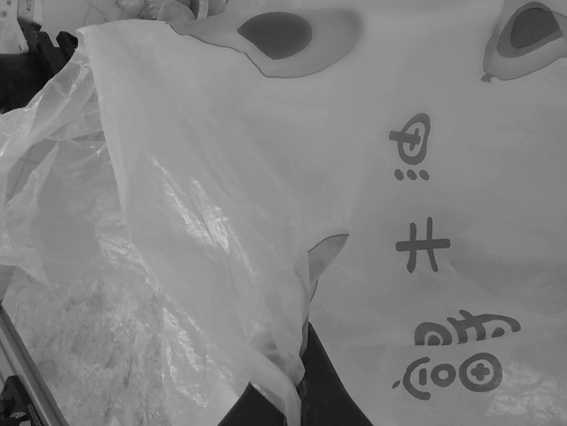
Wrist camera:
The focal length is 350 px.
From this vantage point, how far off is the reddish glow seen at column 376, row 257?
0.232 m
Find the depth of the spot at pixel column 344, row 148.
0.238 m
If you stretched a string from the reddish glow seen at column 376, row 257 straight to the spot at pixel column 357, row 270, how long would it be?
0.015 m
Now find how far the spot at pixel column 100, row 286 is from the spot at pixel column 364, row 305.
0.353 m
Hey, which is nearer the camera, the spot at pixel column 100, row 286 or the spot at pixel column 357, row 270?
the spot at pixel column 357, row 270
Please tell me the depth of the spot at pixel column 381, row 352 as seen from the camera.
0.218 m
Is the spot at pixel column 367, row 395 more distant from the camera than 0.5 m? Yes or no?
no
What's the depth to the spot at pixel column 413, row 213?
0.229 m
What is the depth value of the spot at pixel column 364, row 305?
0.228 m
